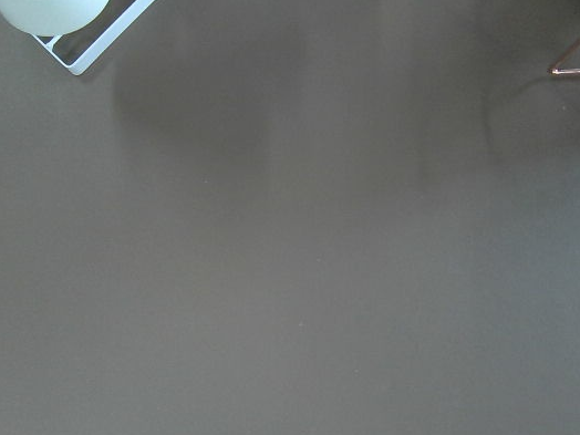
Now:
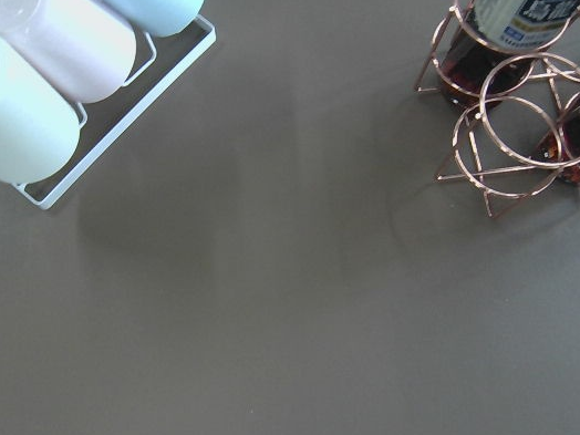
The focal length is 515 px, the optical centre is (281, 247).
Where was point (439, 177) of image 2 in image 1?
[555, 71]
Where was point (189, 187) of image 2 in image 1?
[245, 60]
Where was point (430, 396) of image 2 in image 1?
[505, 331]
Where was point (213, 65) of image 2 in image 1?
out of view
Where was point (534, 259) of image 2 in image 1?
out of view
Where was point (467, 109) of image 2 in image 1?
out of view
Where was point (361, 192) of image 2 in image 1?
[453, 82]
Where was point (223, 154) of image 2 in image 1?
[288, 22]
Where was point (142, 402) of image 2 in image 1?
[178, 304]
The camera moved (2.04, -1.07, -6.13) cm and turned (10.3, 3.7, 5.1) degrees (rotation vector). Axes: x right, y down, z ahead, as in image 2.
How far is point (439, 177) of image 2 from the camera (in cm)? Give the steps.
Same point in image 1: (555, 71)
Lens distortion: small
Without the rotation = (555, 71) rotated by (-10.3, -3.7, -5.1) degrees = (491, 153)
Parallax in x = 491 - 439 = 52 px
Pixels from centre = 491 - 281 = 210 px
Depth = (focal length × move right - pixels from centre × move ahead) / parallax = (515 × 2.04 - 210 × (-6.13)) / 52 = (1050.6 - (-1287.3)) / 52 = 2337.9 / 52 = 45.0 cm
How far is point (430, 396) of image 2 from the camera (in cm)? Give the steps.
Same point in image 1: (505, 331)
Lens distortion: small
Without the rotation = (505, 331) rotated by (-10.3, -3.7, -5.1) degrees = (486, 407)
Parallax in x = 486 - 430 = 56 px
Pixels from centre = 486 - 281 = 205 px
Depth = (focal length × move right - pixels from centre × move ahead) / parallax = (515 × 2.04 - 205 × (-6.13)) / 56 = (1050.6 - (-1256.65)) / 56 = 2307.25 / 56 = 41.2 cm
